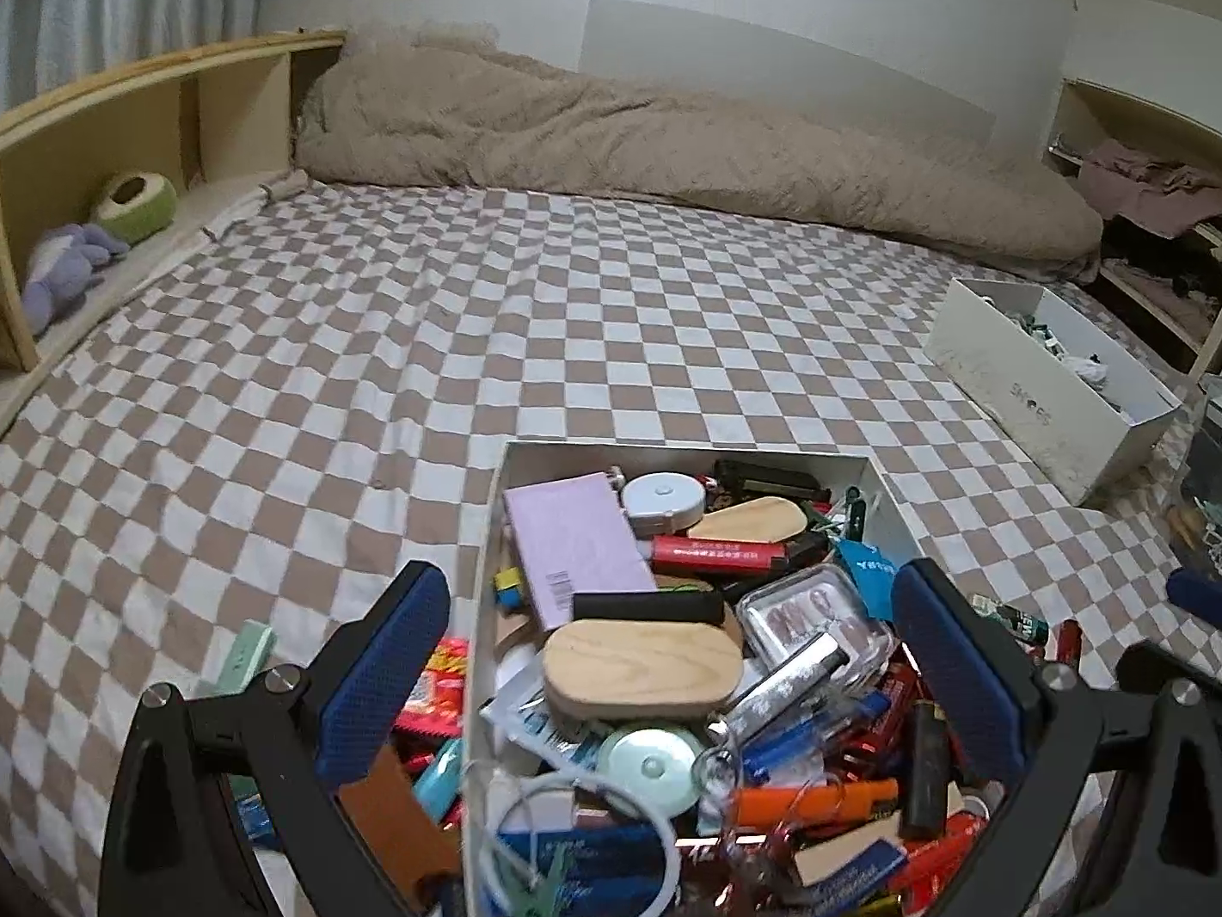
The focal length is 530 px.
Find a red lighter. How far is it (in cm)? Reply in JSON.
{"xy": [714, 556], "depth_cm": 28.7}
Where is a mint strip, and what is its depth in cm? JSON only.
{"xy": [241, 655], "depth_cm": 19.7}
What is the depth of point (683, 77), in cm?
106.0
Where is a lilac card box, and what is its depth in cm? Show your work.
Pixel: (574, 556)
Opposite edges: (519, 563), (628, 522)
Apparent size = sqrt((628 - 519)**2 + (563 - 522)**2) = 116 px
True size ~ 6.5 cm
Depth = focal length * true size / apparent size = 530 * 6.5 / 116 = 29.7 cm
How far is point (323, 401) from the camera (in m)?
0.389
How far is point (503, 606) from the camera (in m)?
0.270
